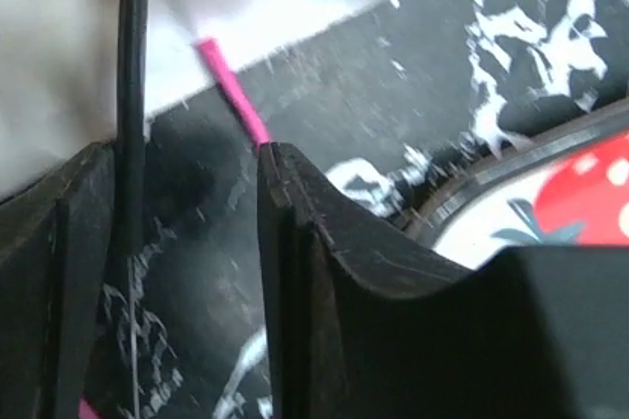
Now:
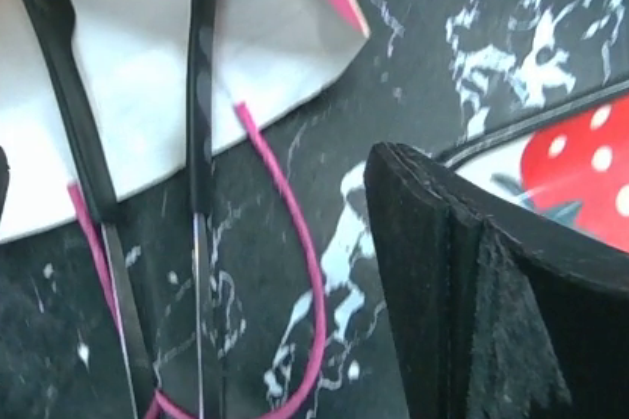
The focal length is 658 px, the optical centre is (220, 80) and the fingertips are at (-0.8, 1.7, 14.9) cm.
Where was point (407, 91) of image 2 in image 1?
[409, 63]
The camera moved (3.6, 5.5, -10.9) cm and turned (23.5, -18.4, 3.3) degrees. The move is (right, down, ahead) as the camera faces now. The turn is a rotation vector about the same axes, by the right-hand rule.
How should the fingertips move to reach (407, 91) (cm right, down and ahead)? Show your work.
Same point in image 1: (409, 63)
Lens distortion: small
Without the rotation = (409, 63) rotated by (-23.5, 18.4, -3.3) degrees = (710, 349)
Disparity in x = 710 - 407 = 303 px
Pixels from centre = 710 - 220 = 490 px
Depth = (focal length · move right - pixels from centre · move ahead) / disparity = (658 · 3.6 - 490 · (-10.9)) / 303 = (2368.8 - (-5341)) / 303 = 7709.8 / 303 = 25.4 cm
Right of the camera = (x - centre x) · depth / focal length = (407 - 220) · 25.4 / 658 = 7.2 cm
Down from the camera = (y - centre y) · depth / focal length = (91 - 80) · 25.4 / 658 = 0.4 cm
From the fingertips = (right, down, depth) - fingertips = (7.2, 0.4, 25.4) - (-0.8, 1.7, 14.9) = (8.0, -1.3, 10.5) cm
Between the fingers? no
